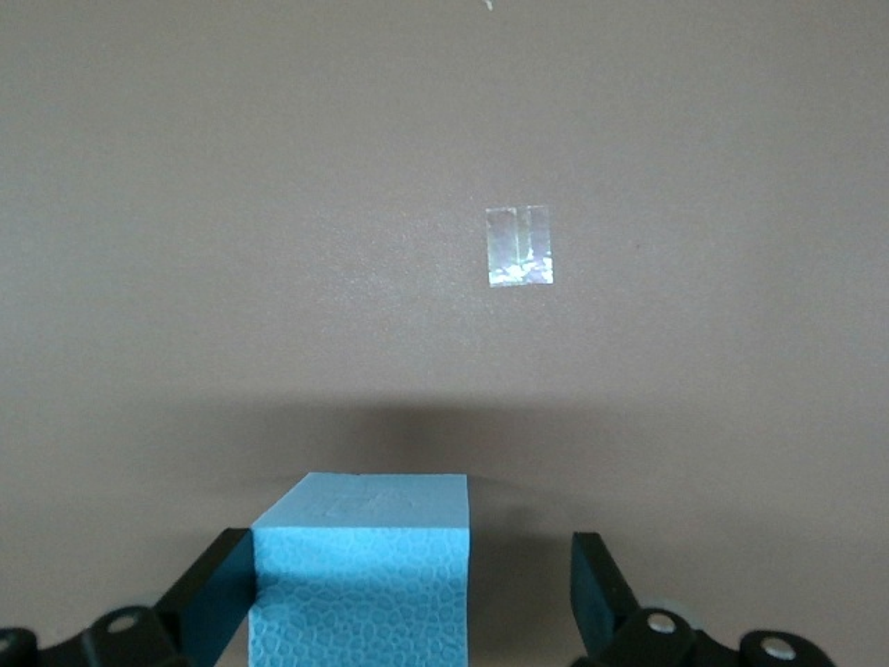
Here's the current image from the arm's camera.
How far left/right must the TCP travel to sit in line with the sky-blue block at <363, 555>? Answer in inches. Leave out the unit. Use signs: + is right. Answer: -0.5
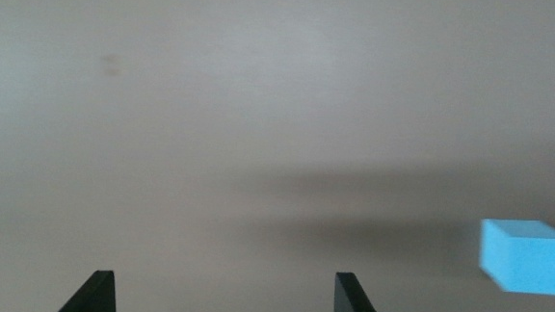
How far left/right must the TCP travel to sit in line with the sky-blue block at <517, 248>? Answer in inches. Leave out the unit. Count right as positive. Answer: 11.4
